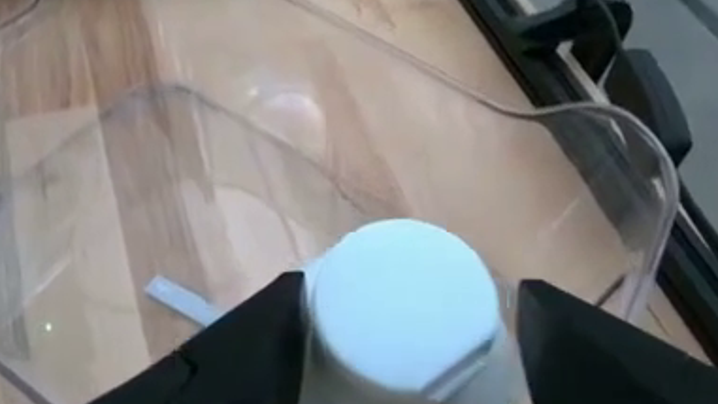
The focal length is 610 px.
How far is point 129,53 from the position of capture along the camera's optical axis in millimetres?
338

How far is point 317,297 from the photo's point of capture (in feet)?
0.294

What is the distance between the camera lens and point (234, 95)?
327 millimetres

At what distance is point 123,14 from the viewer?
35.5 centimetres

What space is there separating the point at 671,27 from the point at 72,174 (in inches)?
75.33

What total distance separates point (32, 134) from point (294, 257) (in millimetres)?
147

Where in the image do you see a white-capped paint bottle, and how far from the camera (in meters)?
[404, 327], 0.087 meters

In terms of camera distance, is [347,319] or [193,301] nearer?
[347,319]

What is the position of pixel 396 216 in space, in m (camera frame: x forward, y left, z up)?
(0.294, -0.018, -0.007)

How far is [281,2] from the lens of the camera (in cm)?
37.4

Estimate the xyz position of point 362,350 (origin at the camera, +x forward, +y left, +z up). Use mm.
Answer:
(85, -1, -21)

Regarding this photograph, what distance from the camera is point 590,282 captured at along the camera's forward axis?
0.285 metres

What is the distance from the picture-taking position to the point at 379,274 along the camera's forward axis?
0.090m

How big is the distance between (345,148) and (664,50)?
172.2 centimetres

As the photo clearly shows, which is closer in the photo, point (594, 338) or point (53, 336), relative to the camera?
point (594, 338)

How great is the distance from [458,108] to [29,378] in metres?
0.241

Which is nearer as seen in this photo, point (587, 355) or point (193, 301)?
point (587, 355)

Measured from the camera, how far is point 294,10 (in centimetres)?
37.2
